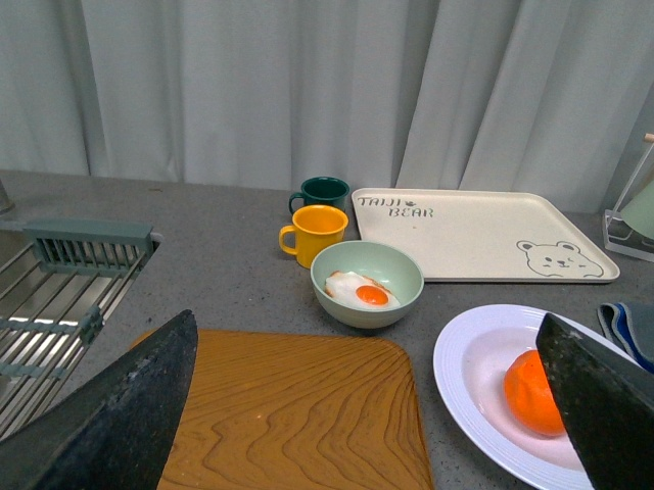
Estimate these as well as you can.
**Question:** Compared with the jaws, is the wooden board at x=297, y=409 on the left or the right?
**Answer:** I'd say left.

**Question:** How far past the fingertips, in the pointing direction, is the plate at x=460, y=357?
**Answer:** 22.7 cm in the pointing direction.

**Question:** How far forward, along the gripper's axis, is the wooden board at x=297, y=409 from the tips of the jaws?
**Answer:** Approx. 17.1 cm.

**Question:** Test item: indicate whether the plate at x=460, y=357 is located left or right of the gripper.
**Answer:** Right, no doubt.

**Question:** In the eye-in-hand camera, how far vertically is the plate at x=460, y=357 from the gripper's approach line?
**Answer:** 23.7 cm down relative to the gripper axis.

